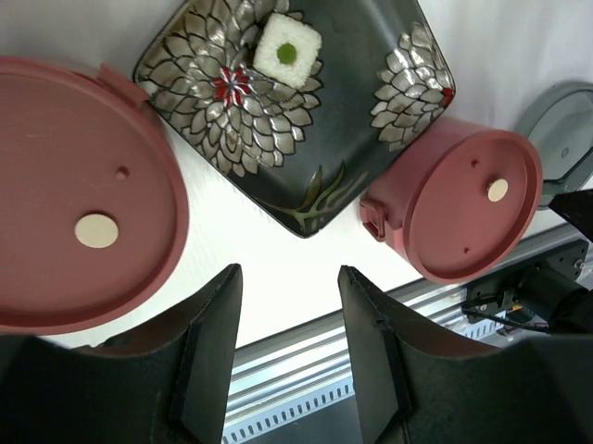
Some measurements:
depth of point column 253, row 315
A) 15 in B) 21 in
Answer:
A
what depth is point column 413, row 144 at
A) 21 in B) 12 in C) 37 in
Answer:
B
Camera distance of point column 26, row 136?
A) 2 in B) 7 in C) 1 in D) 3 in
Answer:
B
How far off is point column 471, row 241 from whoever took this picture?
A) 13 in B) 8 in
Answer:
A
checking depth order, point column 357, row 259 or point column 336, row 177 nearer the camera?
A) point column 336, row 177 B) point column 357, row 259
Answer:
A
